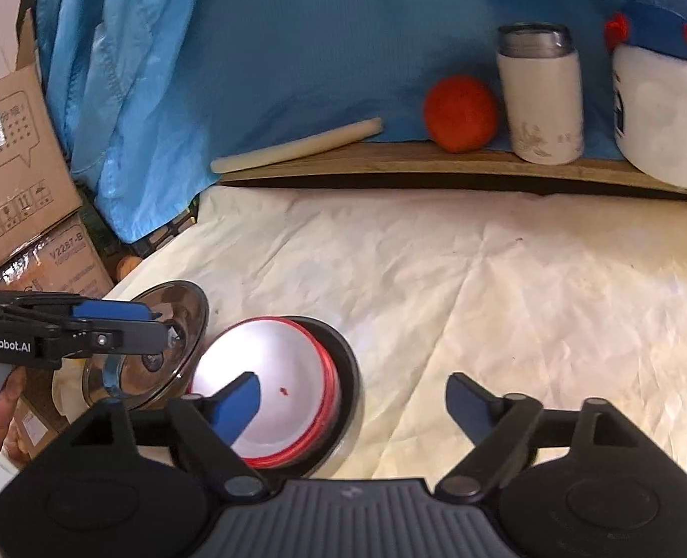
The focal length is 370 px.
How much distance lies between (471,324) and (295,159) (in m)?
0.288

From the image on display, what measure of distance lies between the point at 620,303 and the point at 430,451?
6.82 inches

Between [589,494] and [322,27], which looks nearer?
[589,494]

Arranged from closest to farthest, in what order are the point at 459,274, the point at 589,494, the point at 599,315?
the point at 589,494, the point at 599,315, the point at 459,274

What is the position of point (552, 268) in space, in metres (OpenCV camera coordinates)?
(0.167, -0.009, 0.265)

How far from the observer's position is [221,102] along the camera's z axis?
0.431 metres

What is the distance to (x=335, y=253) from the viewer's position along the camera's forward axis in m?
0.375

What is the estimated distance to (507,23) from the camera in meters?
0.229

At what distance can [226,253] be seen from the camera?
0.450 metres

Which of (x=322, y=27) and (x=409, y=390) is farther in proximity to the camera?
(x=322, y=27)

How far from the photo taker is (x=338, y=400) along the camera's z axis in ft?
0.620

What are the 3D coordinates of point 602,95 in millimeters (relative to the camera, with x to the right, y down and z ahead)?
(219, -159, 232)

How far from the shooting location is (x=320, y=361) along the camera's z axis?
196 millimetres

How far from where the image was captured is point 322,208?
43.9cm

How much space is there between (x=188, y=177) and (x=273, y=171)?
0.131 metres

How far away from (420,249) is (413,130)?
0.430 ft

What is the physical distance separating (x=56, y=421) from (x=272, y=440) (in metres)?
0.406

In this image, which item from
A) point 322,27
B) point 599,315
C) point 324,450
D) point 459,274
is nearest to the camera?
point 324,450

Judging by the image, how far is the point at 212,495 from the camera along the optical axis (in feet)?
0.179

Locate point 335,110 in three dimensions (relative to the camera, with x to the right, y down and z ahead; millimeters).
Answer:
(-10, -201, 413)

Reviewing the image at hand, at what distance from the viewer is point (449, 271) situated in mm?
301

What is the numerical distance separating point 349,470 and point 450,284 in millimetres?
163
